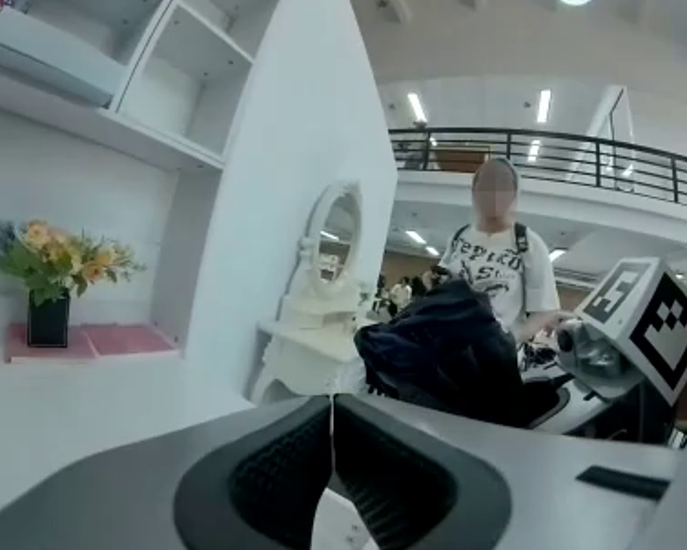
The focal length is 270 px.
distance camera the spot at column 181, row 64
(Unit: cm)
The depth is 61 cm.

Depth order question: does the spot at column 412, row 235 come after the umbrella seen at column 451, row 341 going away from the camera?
yes

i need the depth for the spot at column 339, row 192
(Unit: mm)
About 1499 mm.

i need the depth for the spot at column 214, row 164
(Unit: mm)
Approximately 612 mm.

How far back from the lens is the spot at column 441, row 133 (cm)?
The depth is 434 cm.

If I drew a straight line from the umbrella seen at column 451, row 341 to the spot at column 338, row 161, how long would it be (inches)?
Estimated: 60 in.

